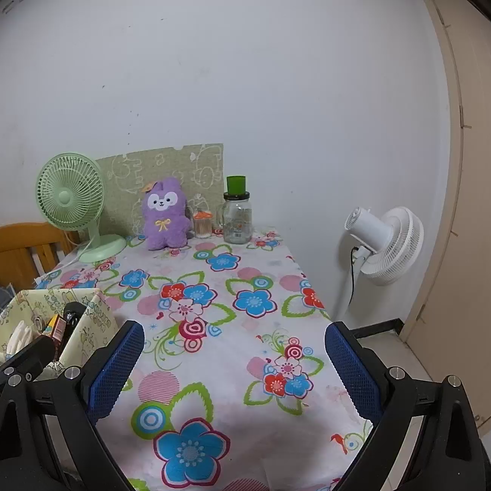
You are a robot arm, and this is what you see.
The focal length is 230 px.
The pale yellow fabric box and the purple plush toy: which one is nearer to the camera? Reply in plain English.
Looking at the pale yellow fabric box and the purple plush toy, what sits nearer the lens is the pale yellow fabric box.
What does the purple plush toy measure across in inches? Roughly is fine. Reply in plain English.
Measured across, the purple plush toy comes to 5 inches.
